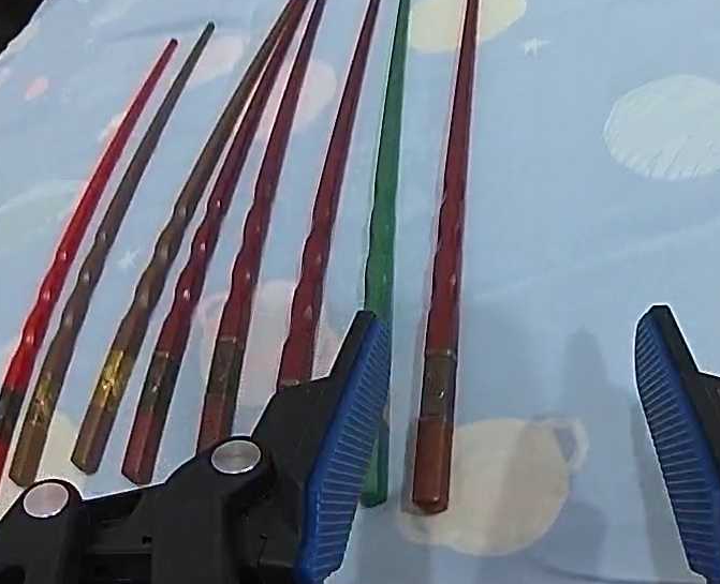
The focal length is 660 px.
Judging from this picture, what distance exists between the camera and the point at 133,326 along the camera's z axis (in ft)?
0.692

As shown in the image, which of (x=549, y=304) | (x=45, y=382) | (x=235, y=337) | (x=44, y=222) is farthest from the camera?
(x=44, y=222)

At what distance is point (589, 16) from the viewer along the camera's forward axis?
0.228m

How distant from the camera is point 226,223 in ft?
0.746

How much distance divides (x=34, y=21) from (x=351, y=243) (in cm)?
39.8

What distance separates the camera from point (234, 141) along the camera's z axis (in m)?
0.247

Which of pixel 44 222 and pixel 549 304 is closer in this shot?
pixel 549 304

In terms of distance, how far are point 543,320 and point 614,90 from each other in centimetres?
9.1

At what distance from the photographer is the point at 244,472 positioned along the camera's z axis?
0.084m

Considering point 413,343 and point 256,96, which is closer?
point 413,343

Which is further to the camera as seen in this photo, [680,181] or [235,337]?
[235,337]

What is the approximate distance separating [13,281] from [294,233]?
136 mm

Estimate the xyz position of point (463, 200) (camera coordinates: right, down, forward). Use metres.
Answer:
(0.031, -0.027, 0.195)

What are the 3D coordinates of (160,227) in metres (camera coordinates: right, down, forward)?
(-0.075, -0.021, 0.240)

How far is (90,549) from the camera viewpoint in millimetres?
78

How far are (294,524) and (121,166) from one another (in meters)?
0.231

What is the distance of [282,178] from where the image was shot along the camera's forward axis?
231 mm

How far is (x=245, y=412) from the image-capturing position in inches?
7.08

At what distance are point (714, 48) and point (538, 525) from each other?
0.170 metres

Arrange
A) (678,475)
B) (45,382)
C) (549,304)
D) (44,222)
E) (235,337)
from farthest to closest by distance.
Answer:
1. (44,222)
2. (45,382)
3. (235,337)
4. (549,304)
5. (678,475)

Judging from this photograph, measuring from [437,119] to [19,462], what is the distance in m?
0.186

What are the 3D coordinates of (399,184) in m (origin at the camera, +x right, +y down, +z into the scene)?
(0.012, -0.034, 0.209)

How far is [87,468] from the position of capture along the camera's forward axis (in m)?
0.186
